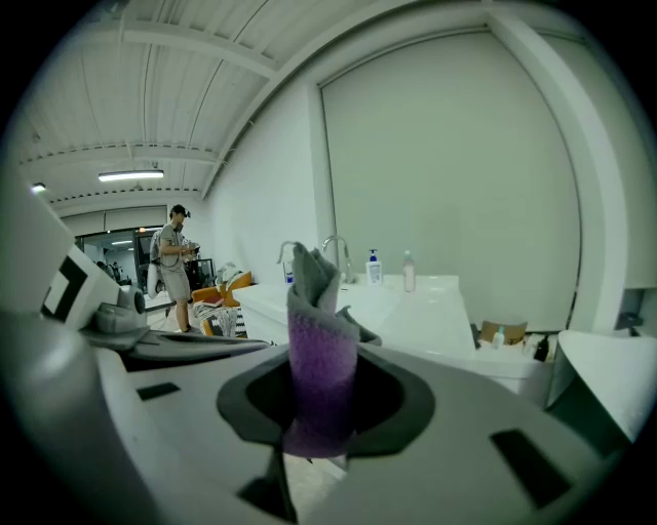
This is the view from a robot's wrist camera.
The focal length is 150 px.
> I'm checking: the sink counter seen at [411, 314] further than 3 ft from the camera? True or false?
false
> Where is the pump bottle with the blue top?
It is on the white counter, next to a pinkish bottle.
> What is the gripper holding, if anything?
a purple and grey cloth
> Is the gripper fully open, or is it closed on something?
The gripper is closed on something.
